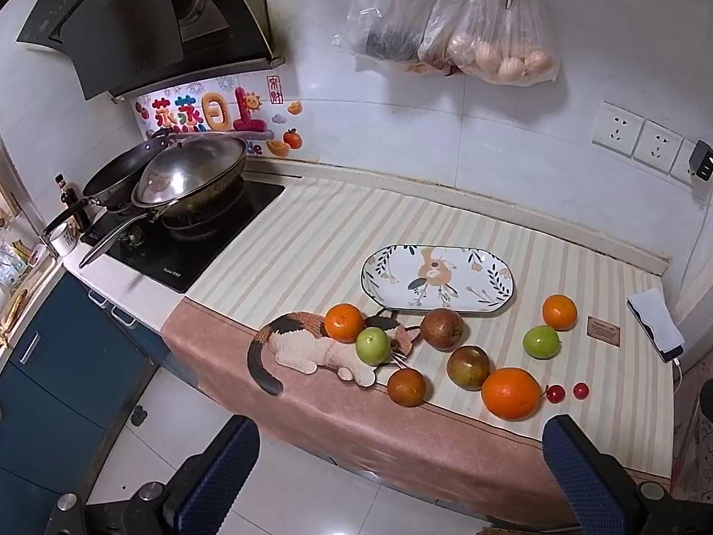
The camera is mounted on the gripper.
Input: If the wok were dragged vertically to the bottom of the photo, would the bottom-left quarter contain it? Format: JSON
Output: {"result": "yes"}
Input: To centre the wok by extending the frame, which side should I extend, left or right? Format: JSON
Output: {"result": "left"}
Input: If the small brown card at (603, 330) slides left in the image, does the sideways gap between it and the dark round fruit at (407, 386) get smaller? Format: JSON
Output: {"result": "yes"}
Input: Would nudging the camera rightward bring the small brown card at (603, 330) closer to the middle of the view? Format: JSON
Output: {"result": "yes"}
